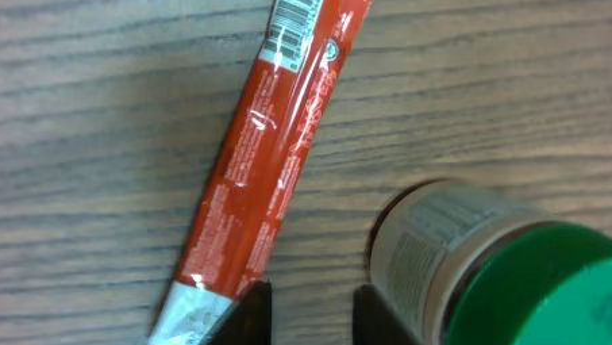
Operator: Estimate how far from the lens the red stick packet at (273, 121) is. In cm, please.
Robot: I'd say 15.3 cm.
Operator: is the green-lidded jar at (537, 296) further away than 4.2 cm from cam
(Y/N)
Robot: Y
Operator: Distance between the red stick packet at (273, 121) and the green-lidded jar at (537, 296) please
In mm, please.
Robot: It's about 95 mm.
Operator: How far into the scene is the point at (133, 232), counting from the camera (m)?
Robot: About 0.158 m from the camera.
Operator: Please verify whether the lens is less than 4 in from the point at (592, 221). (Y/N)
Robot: N
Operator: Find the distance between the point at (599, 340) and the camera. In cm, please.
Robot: It's 10.6 cm away.
